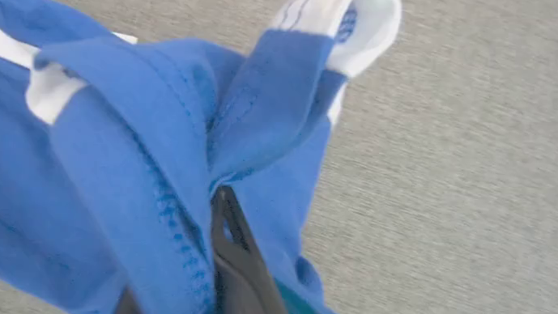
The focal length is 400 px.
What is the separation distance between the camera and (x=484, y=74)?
20.8cm

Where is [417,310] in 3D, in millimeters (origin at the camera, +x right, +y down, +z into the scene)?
(62, 70, 202)

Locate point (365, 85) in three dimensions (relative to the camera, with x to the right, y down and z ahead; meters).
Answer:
(0.038, -0.033, 0.197)

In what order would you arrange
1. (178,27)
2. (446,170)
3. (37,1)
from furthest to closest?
1. (446,170)
2. (178,27)
3. (37,1)

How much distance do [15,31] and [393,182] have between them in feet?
0.574

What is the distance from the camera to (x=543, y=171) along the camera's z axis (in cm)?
21.4

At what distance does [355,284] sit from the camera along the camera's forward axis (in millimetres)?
197

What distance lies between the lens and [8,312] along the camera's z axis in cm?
17.6

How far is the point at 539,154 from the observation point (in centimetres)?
21.3

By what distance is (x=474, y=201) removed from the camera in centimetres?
20.6

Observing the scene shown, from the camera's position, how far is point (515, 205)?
210 millimetres

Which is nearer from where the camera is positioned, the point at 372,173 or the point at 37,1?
the point at 37,1

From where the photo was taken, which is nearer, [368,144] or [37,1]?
[37,1]

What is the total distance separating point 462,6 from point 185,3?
0.129 metres

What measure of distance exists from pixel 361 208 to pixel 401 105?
5.0 cm

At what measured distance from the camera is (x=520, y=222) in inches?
8.29

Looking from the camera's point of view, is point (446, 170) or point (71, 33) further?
point (446, 170)

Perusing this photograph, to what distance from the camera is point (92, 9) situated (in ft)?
0.579

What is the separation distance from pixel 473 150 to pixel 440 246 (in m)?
0.046

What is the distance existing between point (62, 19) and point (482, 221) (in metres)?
0.205

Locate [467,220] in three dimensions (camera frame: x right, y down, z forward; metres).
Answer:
(0.084, 0.029, 0.205)

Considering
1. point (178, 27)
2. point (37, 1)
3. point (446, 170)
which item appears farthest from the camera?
point (446, 170)
